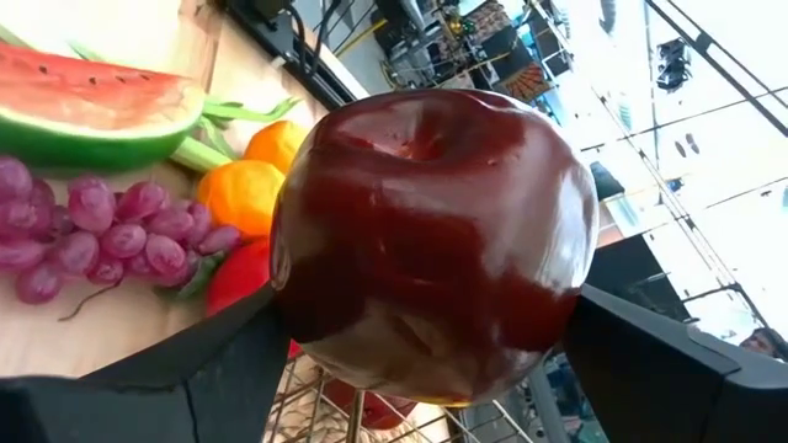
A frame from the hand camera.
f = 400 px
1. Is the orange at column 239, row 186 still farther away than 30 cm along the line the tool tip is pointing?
no
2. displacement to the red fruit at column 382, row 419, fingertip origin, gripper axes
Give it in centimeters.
left 1.8, then down 18.9, then forward 13.5
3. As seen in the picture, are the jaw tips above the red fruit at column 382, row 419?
yes
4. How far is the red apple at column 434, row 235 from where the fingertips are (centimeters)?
4.3
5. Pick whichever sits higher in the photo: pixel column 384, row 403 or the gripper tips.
the gripper tips
